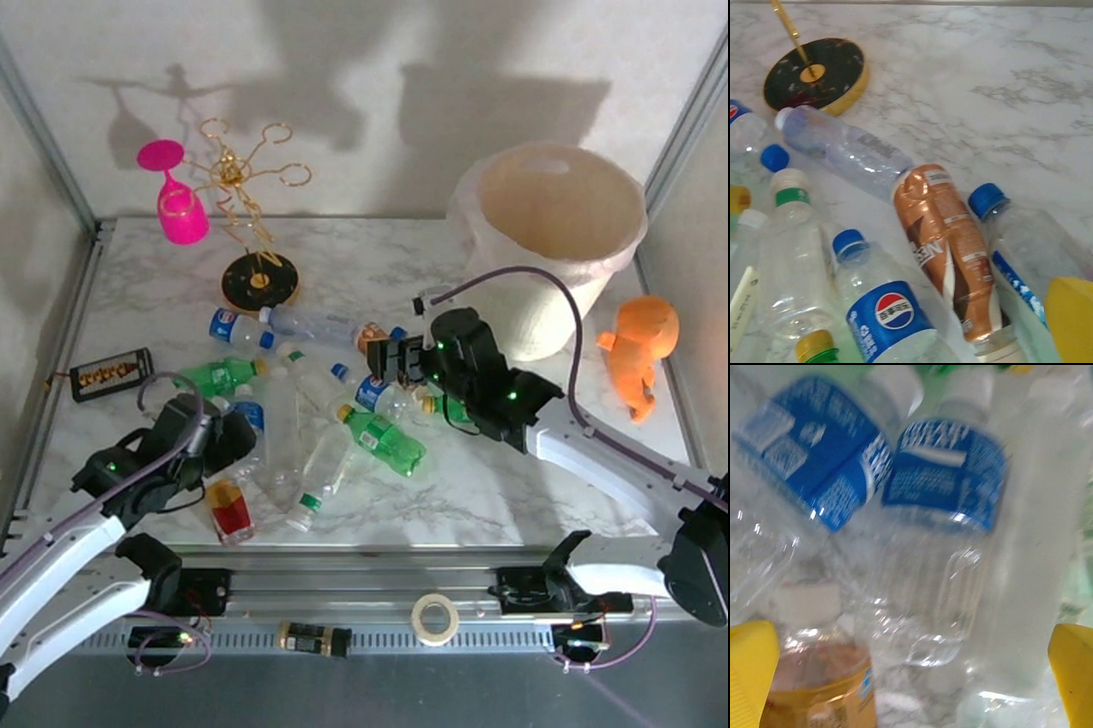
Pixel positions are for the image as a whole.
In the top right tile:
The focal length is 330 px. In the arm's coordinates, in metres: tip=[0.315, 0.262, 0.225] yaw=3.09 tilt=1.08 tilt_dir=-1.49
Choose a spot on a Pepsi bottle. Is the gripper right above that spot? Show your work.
Pepsi bottle: at (893, 316)
Going straight down, the gripper lands at: (942, 360)
Error right in the image ≈ -0.029 m
Error up in the image ≈ 0.027 m
Image right, in the arm's axes = (cos(yaw), sin(yaw)) = (cos(3.09), sin(3.09)) = (-0.999, 0.052)
Image up, in the arm's axes = (-sin(yaw), cos(yaw)) = (-0.052, -0.999)
Move = error right · image right + error up · image up = -0.029 · (-0.999, 0.052) + 0.027 · (-0.052, -0.999) = (0.028, -0.028) m
New position = tip + move = (0.315, 0.262) + (0.028, -0.028) = (0.343, 0.234) m
Distance to move = √(0.028² + (-0.028)²) = 0.040 m
Lined up (within 0.02 m)? 0.040 ≥ 0.02, so no
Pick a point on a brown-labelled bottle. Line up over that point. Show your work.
Brown-labelled bottle: at (948, 243)
Going straight down, the gripper lands at: (942, 360)
Error right in the image ≈ 0.013 m
Error up in the image ≈ 0.075 m
Image right, in the arm's axes = (cos(yaw), sin(yaw)) = (cos(3.09), sin(3.09)) = (-0.999, 0.052)
Image up, in the arm's axes = (-sin(yaw), cos(yaw)) = (-0.052, -0.999)
Move = error right · image right + error up · image up = 0.013 · (-0.999, 0.052) + 0.075 · (-0.052, -0.999) = (-0.017, -0.074) m
New position = tip + move = (0.315, 0.262) + (-0.017, -0.074) = (0.298, 0.188) m
Distance to move = √((-0.017)² + (-0.074)²) = 0.076 m
Already lined up (within 0.02 m)? 0.076 ≥ 0.02, so no
